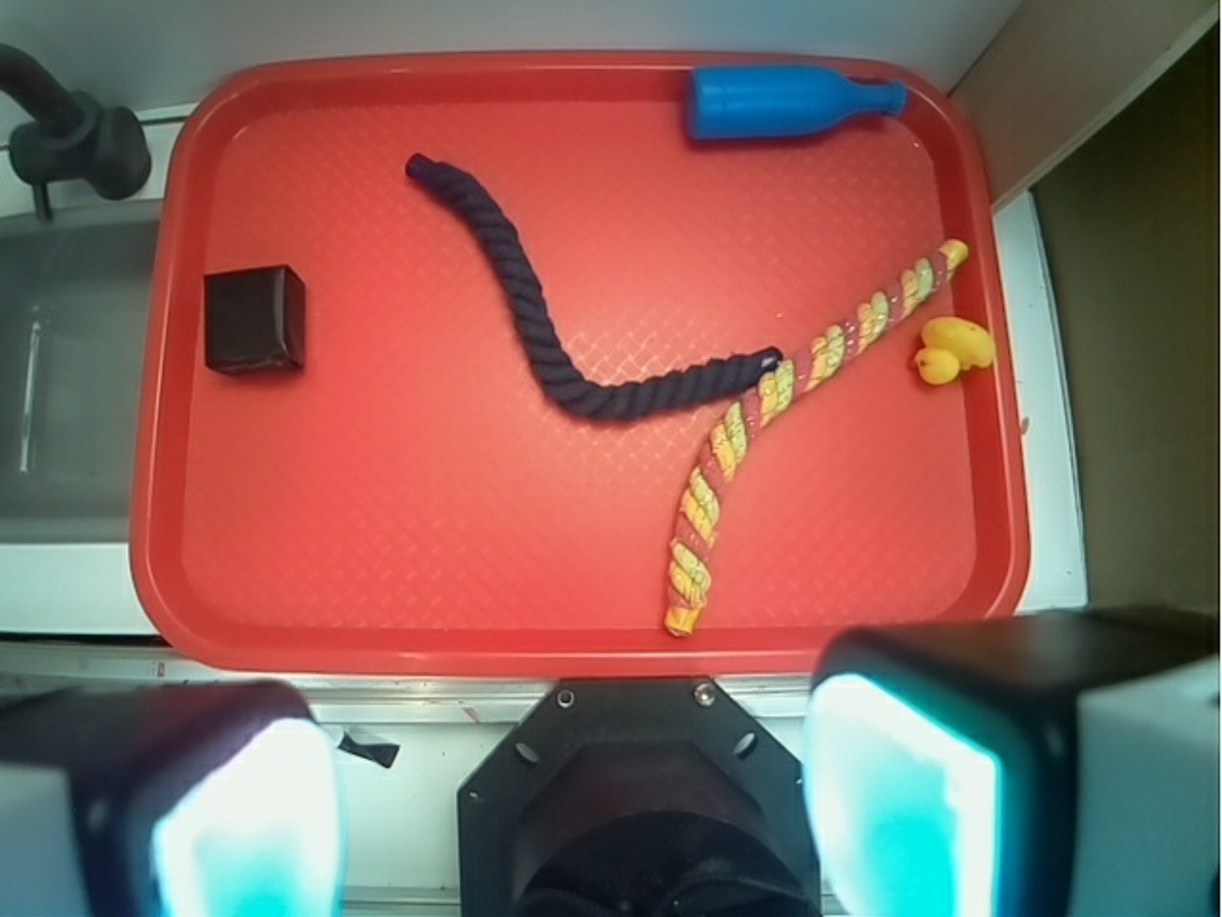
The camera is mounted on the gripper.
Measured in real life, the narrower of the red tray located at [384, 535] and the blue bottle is the blue bottle.
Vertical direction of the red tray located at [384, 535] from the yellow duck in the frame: down
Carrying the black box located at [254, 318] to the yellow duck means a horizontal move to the right in the frame.
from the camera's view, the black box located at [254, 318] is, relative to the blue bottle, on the left.
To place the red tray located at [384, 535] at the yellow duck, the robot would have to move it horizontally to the right in the image.
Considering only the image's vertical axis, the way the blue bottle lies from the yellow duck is up.
